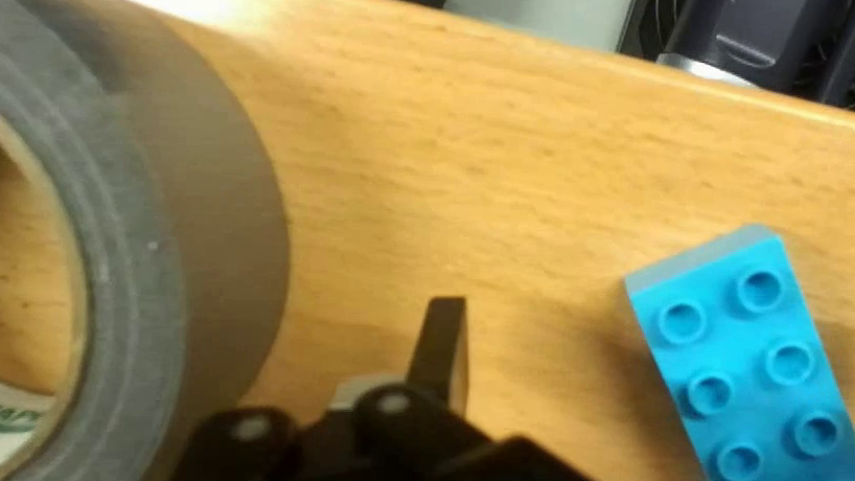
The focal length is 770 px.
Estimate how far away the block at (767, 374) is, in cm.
16.2
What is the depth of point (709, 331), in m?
0.166
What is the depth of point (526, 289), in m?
0.180
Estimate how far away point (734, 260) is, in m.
0.162
